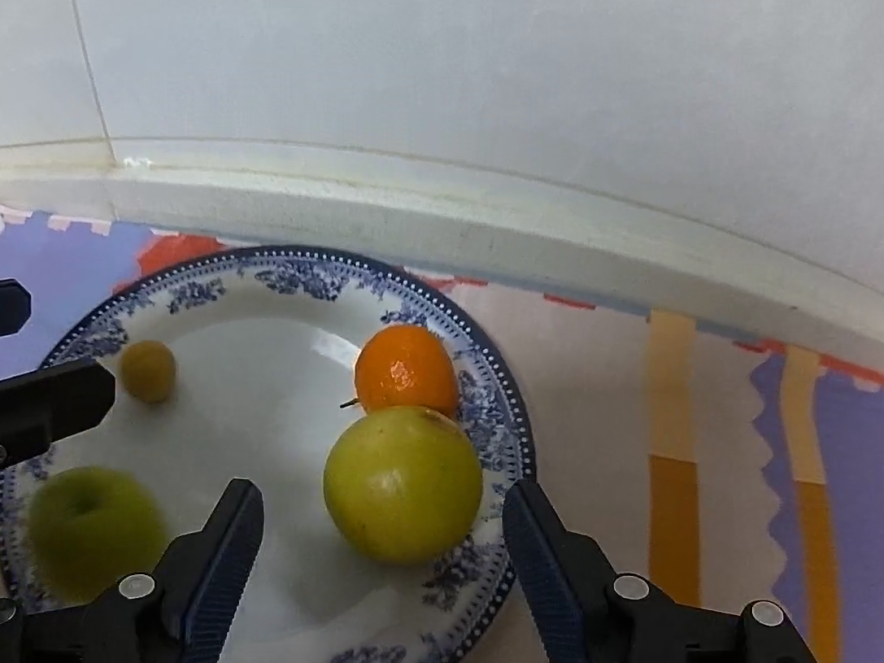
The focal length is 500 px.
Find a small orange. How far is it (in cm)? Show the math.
Position in the image: (405, 368)
Edges: (355, 365), (454, 373)
Span in the image = √((454 − 355)² + (373 − 365)²) = 99 px
Real span ≈ 3.5 cm
Depth = focal length × real span / span in the image = 500 × 3.5 / 99 = 17.7 cm
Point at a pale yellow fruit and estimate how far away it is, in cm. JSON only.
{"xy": [147, 368], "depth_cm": 19.1}
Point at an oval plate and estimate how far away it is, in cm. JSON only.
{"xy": [337, 639], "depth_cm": 13.9}
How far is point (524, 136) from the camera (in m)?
0.195
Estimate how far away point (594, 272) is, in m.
0.219
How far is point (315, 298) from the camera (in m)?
0.233
